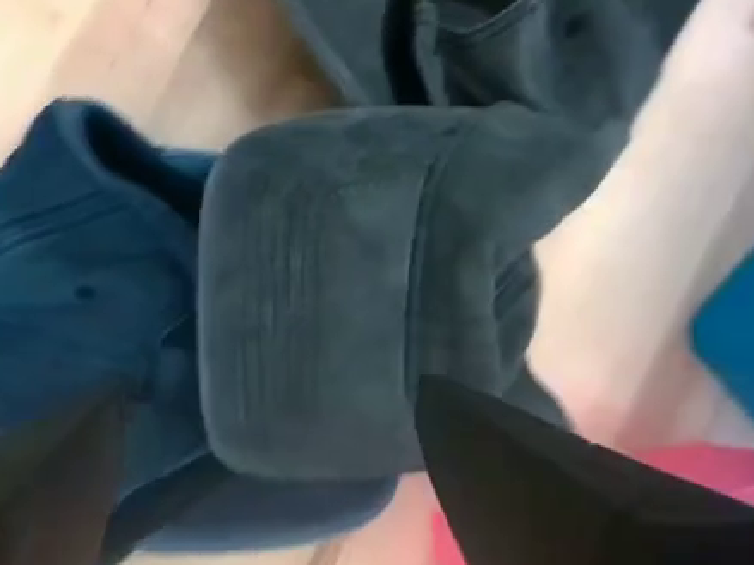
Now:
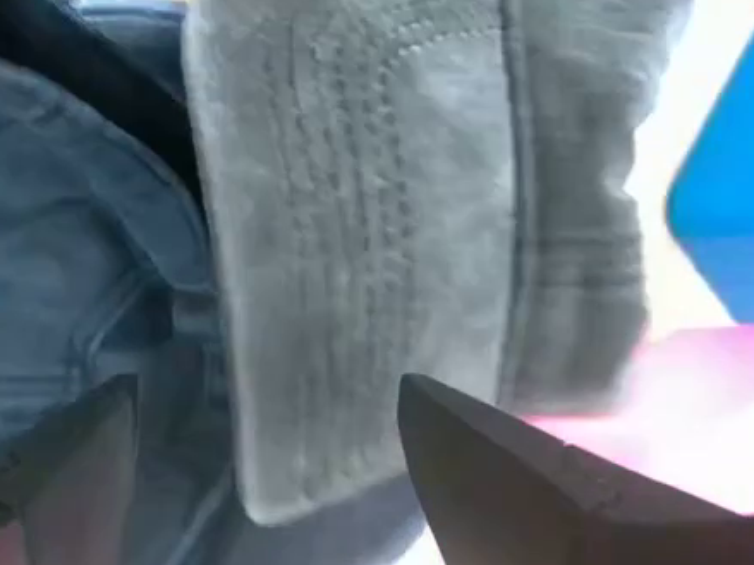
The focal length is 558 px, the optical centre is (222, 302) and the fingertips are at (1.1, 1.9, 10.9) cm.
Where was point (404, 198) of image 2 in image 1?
[318, 272]
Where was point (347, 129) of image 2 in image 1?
[289, 231]
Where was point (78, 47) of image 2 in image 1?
[162, 174]
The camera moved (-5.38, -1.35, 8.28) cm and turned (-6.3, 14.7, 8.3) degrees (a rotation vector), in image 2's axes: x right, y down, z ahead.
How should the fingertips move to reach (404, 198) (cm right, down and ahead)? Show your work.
In image 1: (318, 272)
Lens distortion: small
Without the rotation = (318, 272) rotated by (6.3, -14.7, -8.3) degrees = (165, 207)
Disparity in x = 165 − 404 = -239 px
Pixels from centre = 165 − 222 = -57 px
Depth = (focal length × move right − pixels from centre × move ahead) ÷ disparity = (558 × (-5.38) − (-57) × 8.28) ÷ (-239) = (-3002.04 − (-471.96)) ÷ (-239) = -2530.08 ÷ (-239) = 10.6 cm
Right of the camera = (x − centre x) × depth ÷ focal length = (404 − 222) × 10.6 ÷ 558 = 3.5 cm
Down from the camera = (y − centre y) × depth ÷ focal length = (198 − 302) × 10.6 ÷ 558 = -2.0 cm
Offset = (right, down, depth) − fingertips = (3.5, -2.0, 10.6) − (1.1, 1.9, 10.9) = (2.4, -3.9, -0.3) cm
Would the fingertips close on that exact spot? no
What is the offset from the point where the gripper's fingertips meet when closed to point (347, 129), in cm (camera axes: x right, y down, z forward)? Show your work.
In image 1: (289, 231)
Lens distortion: small
Without the rotation = (289, 231) rotated by (6.3, -14.7, -8.3) degrees = (129, 168)
Disparity in x = 129 − 347 = -218 px
Pixels from centre = 129 − 222 = -93 px
Depth = (focal length × move right − pixels from centre × move ahead) ÷ disparity = (558 × (-5.38) − (-93) × 8.28) ÷ (-218) = (-3002.04 − (-770.04)) ÷ (-218) = -2232 ÷ (-218) = 10.2 cm
Right of the camera = (x − centre x) × depth ÷ focal length = (347 − 222) × 10.2 ÷ 558 = 2.3 cm
Down from the camera = (y − centre y) × depth ÷ focal length = (129 − 302) × 10.2 ÷ 558 = -3.2 cm
Offset = (right, down, depth) − fingertips = (2.3, -3.2, 10.2) − (1.1, 1.9, 10.9) = (1.2, -5.1, -0.7) cm
Would the fingertips close on that exact spot? no
